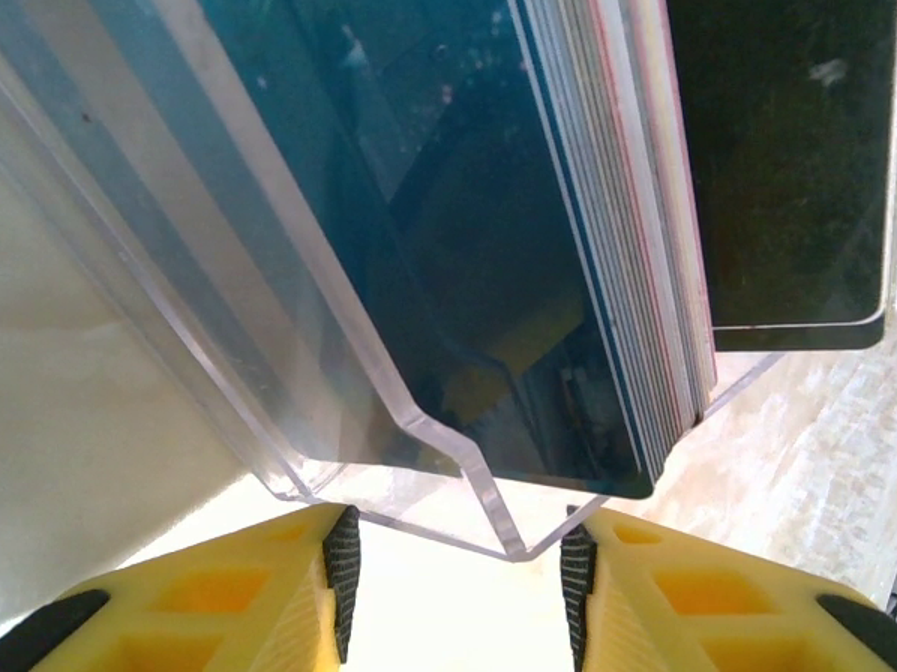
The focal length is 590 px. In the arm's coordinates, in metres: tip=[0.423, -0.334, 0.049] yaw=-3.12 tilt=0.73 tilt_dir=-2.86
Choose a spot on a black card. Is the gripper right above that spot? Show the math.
Black card: pixel (782, 132)
Spot straight below the gripper: (363, 460)
Error right in the image ≈ 0.014 m
Error up in the image ≈ 0.061 m
Image right, in the arm's axes = (cos(yaw), sin(yaw)) = (cos(-3.12), sin(-3.12)) = (-1.000, -0.022)
Image up, in the arm's axes = (-sin(yaw), cos(yaw)) = (0.022, -1.000)
Move = error right × image right + error up × image up = 0.014 × (-1.000, -0.022) + 0.061 × (0.022, -1.000) = (-0.013, -0.061) m
Target = tip + move = (0.423, -0.334) + (-0.013, -0.061) = (0.410, -0.395) m
Length of the move = √((-0.013)² + (-0.061)²) = 0.062 m
Lined up (within 0.02 m)? 0.062 ≥ 0.02, so no
